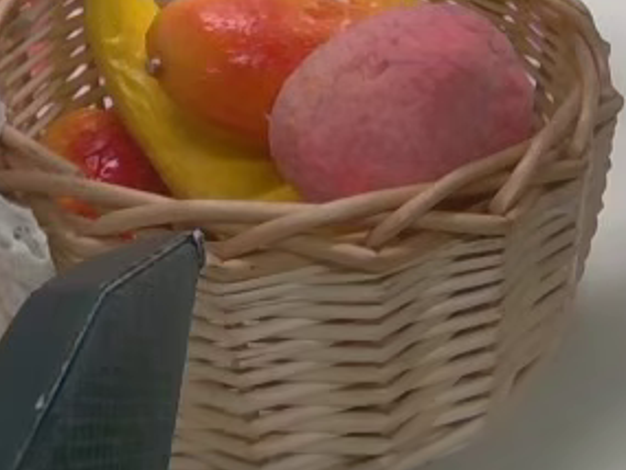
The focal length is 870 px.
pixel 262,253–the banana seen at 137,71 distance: 0.118 meters.
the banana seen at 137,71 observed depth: 0.277 meters.
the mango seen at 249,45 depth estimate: 0.243 meters.
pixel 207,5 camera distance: 0.248 meters.
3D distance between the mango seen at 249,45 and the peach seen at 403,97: 0.060 meters.
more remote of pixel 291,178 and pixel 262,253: Pixel 291,178.
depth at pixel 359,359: 0.197 meters.
